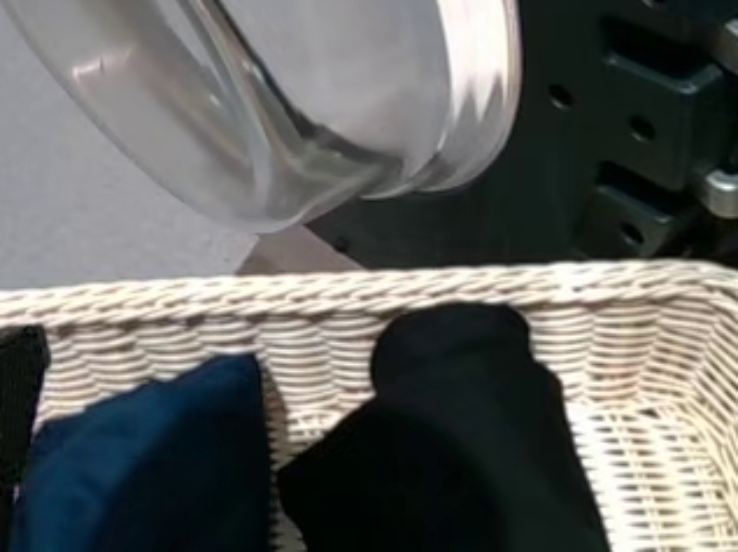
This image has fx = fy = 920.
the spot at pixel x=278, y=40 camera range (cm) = 32.3
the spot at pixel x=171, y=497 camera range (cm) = 29.3
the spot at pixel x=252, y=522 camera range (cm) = 30.9
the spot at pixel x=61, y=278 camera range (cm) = 82.5
